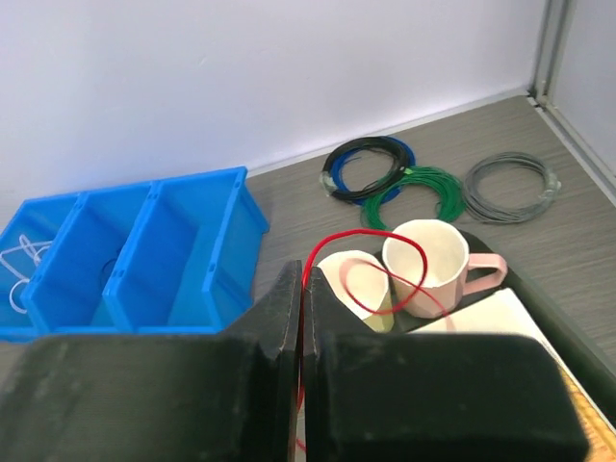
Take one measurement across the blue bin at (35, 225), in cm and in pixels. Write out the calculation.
Real span ≈ 24.0 cm
Edge pixels: (4, 338), (44, 199)
Apparent span = √((44 − 4)² + (338 − 199)²) = 145 px
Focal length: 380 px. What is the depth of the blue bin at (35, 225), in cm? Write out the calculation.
Depth = focal length × real span ÷ apparent span = 380 × 24.0 ÷ 145 = 62.9 cm
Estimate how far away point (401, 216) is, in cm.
55.2
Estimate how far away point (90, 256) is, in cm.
62.2
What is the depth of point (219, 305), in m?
0.456
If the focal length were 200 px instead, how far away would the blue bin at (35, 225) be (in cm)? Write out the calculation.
Depth = focal length × real span ÷ apparent span = 200 × 24.0 ÷ 145 = 33.1 cm
